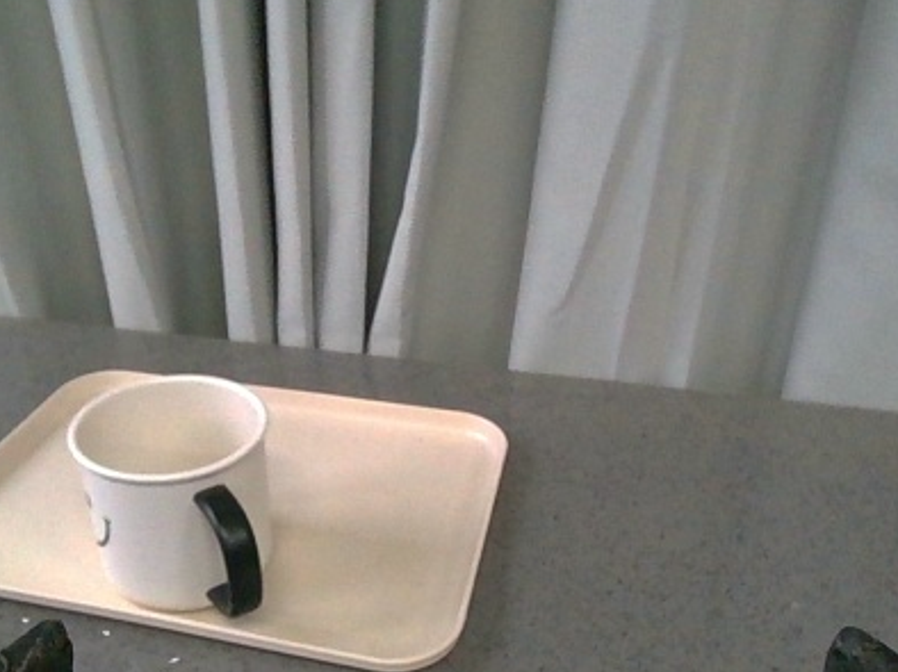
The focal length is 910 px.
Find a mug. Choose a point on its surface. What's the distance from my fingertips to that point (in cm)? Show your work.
Where the fingertips would meet: pixel (445, 652), depth ≈ 10.0 cm
Mug: pixel (169, 449), depth ≈ 47.5 cm
Forward = object depth − fingertip depth = 47.5 − 10.0 = 37.5 cm
Right of the fingertips ≈ -11.5 cm
Down from the fingertips ≈ -2.2 cm
Distance = √(forward² + right² + down²) = √(37.5² + (-11.5)² + (-2.2)²) = 39.3 cm
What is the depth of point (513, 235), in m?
0.63
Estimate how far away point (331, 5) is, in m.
0.55
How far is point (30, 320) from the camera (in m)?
0.77
